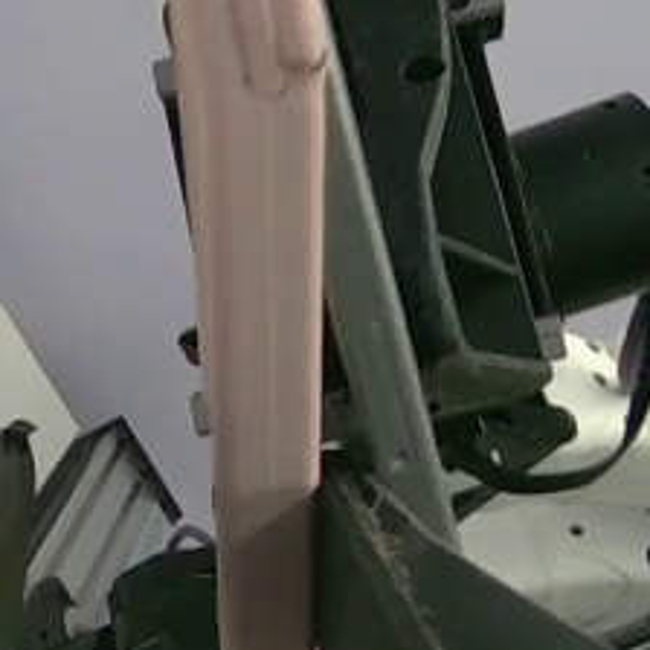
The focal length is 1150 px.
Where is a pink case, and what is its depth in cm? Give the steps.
Pixel: (253, 149)
Edge pixels: (183, 154), (327, 136)
Size in pixels = sqrt((327 - 183)^2 + (154 - 136)^2) = 145 px
Physical size ≈ 1.4 cm
Depth = focal length * physical size / size in pixels = 1150 * 1.4 / 145 = 11.1 cm
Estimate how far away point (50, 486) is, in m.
0.74
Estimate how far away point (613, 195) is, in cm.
30.6
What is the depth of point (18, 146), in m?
0.80
